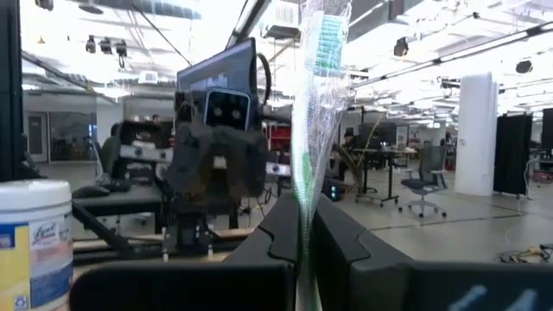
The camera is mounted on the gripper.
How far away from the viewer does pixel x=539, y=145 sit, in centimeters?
483.6 centimeters

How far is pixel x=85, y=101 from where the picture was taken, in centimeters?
504.9 centimeters

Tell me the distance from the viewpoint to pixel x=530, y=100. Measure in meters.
5.120 meters

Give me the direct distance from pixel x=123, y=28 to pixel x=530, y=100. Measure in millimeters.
7397 millimeters

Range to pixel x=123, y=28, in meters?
4.755 meters

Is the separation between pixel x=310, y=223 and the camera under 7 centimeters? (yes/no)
no

